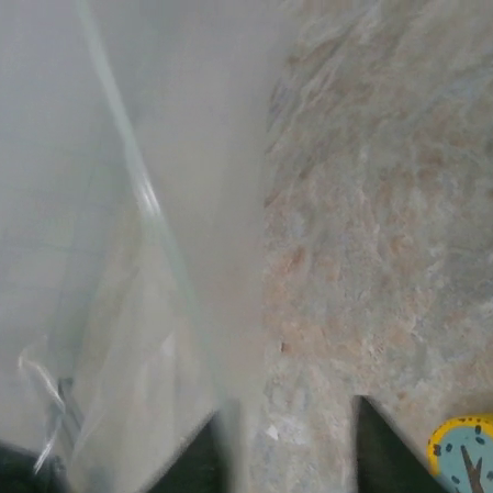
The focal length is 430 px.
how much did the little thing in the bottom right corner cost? i can't tell its cost from the photo.
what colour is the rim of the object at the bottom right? yellow with dark spots
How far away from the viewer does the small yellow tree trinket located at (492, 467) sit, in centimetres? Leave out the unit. 16.6
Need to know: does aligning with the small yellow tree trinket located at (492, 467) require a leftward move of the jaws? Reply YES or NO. NO
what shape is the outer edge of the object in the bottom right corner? the part in view has a rounded, curved edge.
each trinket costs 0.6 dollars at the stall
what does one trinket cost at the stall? 0.6 dollars
